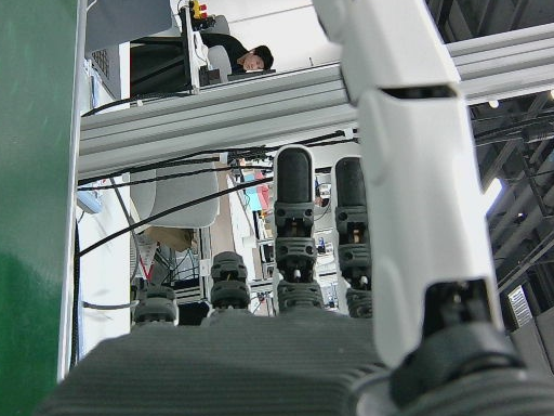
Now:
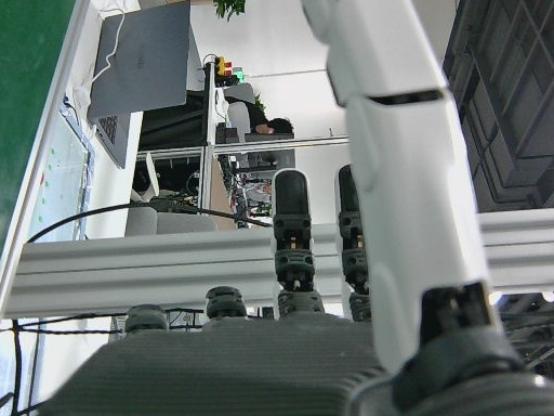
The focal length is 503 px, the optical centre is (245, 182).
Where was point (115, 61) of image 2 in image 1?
out of view
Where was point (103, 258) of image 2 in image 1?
[135, 121]
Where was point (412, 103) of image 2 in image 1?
moved
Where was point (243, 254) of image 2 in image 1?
[250, 102]
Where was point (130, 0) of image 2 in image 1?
out of view
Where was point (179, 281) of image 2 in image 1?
[200, 129]
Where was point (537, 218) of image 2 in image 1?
[481, 42]
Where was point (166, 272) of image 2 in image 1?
[188, 124]
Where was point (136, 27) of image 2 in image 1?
out of view
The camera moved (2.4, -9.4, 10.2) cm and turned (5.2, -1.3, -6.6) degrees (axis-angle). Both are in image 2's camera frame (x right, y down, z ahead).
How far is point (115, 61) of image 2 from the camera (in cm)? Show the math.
In image 1: out of view, so can't triangulate
Estimated depth ≈ 118.3 cm
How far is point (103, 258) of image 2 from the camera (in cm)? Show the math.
In image 1: (135, 121)
Lens distortion: small
Without the rotation = (135, 121) rotated by (-5.2, 1.3, 6.6) degrees = (153, 156)
Shift in y = 156 − 258 = -102 px
Pixels from centre = 156 − 182 = -26 px
Depth = (focal length × move down − pixels from centre × move ahead) ÷ shift = (503 × (-9.4) − (-26) × 10.2) ÷ (-102) = (-4728.2 − (-265.2)) ÷ (-102) = -4463 ÷ (-102) = 43.8 cm
